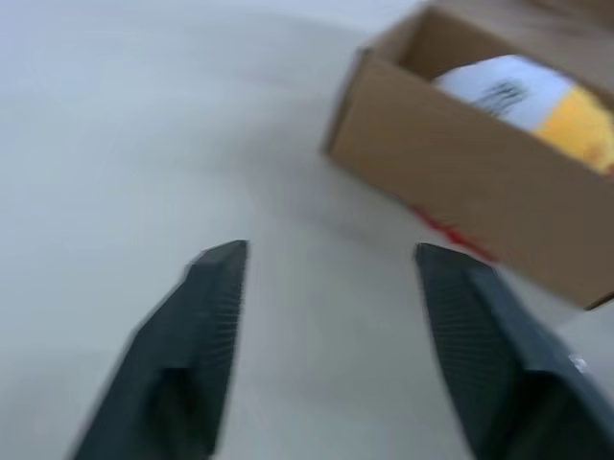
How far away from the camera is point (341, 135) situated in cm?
19.4

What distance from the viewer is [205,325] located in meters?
0.065

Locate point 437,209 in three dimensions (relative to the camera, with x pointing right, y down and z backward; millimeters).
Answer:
(66, -11, -189)

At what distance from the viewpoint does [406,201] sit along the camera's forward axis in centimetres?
19.6

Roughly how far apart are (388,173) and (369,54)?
58mm

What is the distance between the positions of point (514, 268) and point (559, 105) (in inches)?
3.12

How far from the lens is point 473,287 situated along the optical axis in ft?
0.227

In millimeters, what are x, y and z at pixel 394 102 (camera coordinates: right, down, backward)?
(40, -58, -167)

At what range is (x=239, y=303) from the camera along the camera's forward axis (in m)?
0.083

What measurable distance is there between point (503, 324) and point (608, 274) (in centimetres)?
14.5

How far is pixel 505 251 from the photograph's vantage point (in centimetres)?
18.3

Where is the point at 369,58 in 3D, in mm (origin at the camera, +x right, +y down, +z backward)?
(27, -74, -161)

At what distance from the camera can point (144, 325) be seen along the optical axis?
0.067 metres

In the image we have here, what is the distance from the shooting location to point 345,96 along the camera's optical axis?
180 mm

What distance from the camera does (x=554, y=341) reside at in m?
0.061
